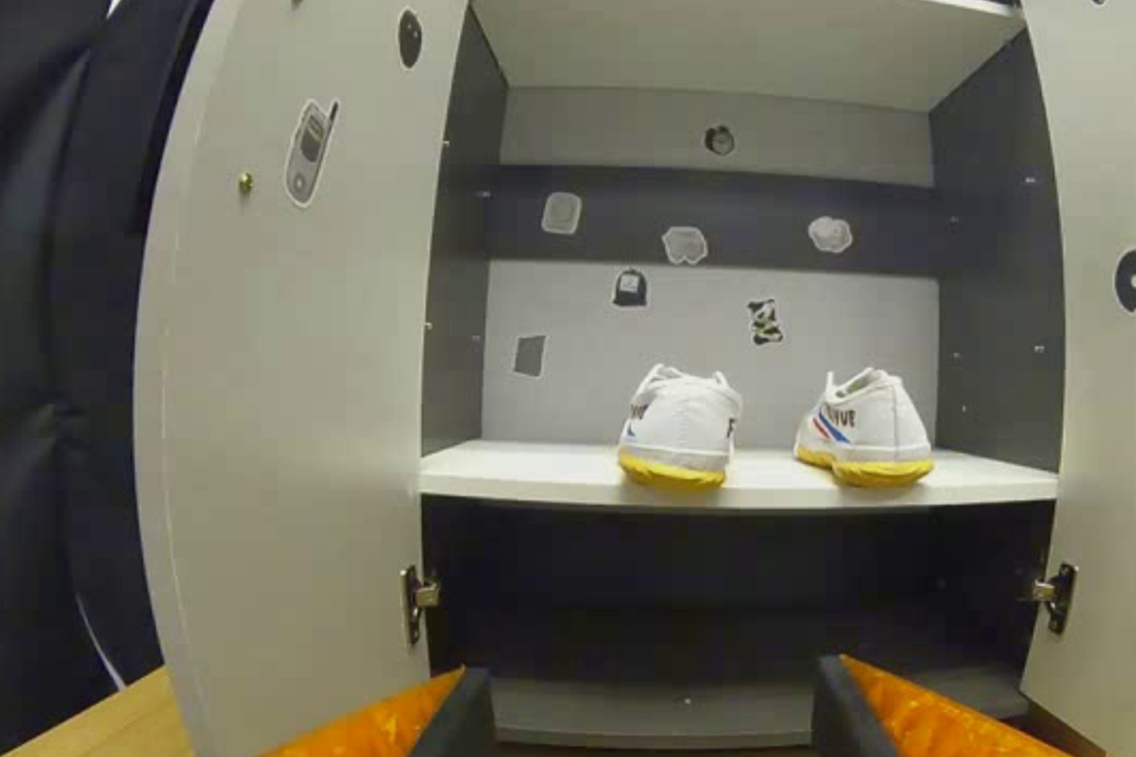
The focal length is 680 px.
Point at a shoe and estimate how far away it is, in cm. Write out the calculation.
Pixel: (687, 409)
Opposite edges: (629, 417), (731, 440)
Apparent size = sqrt((731 - 629)^2 + (440 - 417)^2) = 105 px
Physical size: about 6.6 cm
Distance from the camera = focal length * physical size / apparent size = 680 * 6.6 / 105 = 42.7 cm
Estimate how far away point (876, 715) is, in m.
0.118
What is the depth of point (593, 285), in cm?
73.9
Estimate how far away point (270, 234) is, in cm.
24.4
